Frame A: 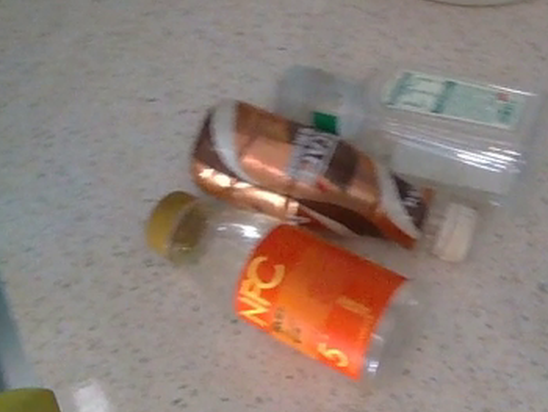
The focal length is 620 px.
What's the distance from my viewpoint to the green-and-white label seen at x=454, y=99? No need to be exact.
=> 326 mm
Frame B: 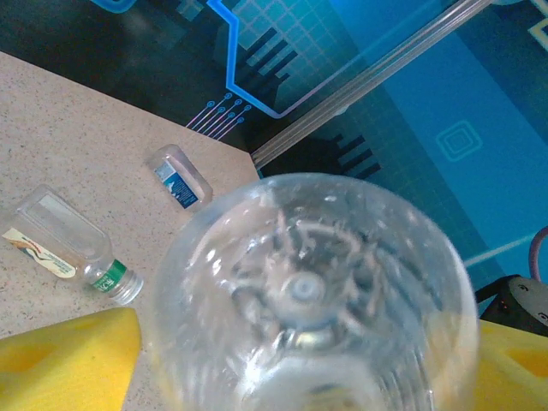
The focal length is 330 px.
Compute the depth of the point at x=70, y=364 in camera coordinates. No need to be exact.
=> 64 mm
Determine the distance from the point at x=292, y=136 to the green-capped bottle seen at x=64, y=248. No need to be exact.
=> 698 mm
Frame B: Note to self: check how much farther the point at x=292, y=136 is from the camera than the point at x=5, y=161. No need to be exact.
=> 547 mm
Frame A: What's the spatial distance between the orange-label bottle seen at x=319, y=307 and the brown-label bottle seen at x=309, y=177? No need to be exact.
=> 74 mm
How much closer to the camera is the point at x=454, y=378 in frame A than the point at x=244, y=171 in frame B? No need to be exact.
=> 576 mm
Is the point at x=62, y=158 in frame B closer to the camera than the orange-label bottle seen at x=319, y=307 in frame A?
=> no
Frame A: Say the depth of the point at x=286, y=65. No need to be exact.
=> 434 mm
